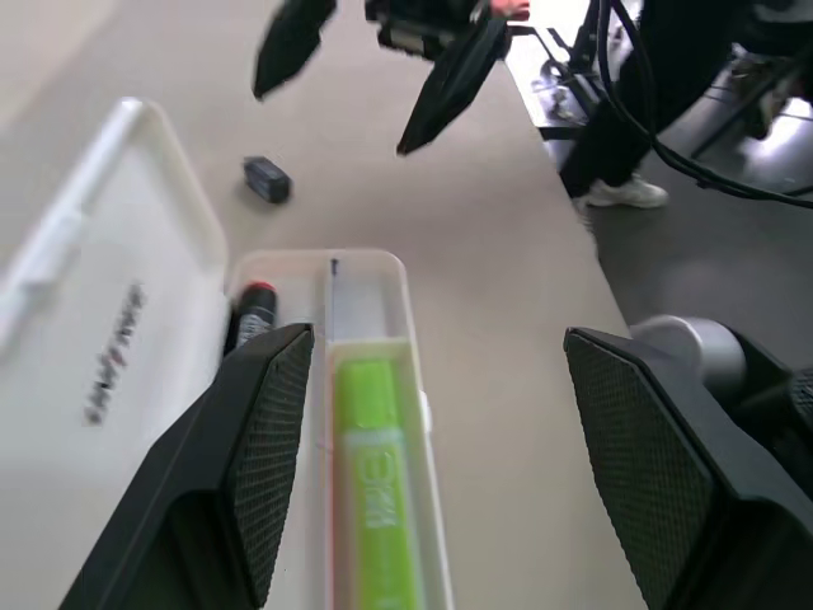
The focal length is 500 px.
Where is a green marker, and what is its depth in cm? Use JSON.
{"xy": [385, 577], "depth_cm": 16.9}
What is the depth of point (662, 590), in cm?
6.7
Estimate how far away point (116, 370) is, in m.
0.152
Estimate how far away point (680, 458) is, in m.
0.063
